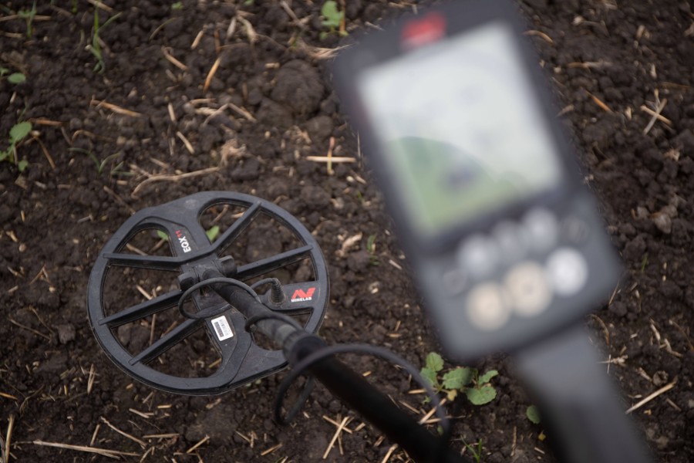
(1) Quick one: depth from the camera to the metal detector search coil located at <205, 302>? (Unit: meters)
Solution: Its depth is about 1.085 m.
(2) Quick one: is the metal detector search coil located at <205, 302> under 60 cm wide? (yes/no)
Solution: Yes.
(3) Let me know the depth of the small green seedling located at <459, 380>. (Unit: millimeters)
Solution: Around 1173 mm.
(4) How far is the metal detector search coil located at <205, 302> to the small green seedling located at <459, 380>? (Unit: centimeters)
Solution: It comes to 31.1 cm.
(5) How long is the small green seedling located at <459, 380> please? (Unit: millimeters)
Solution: 91 mm end to end.
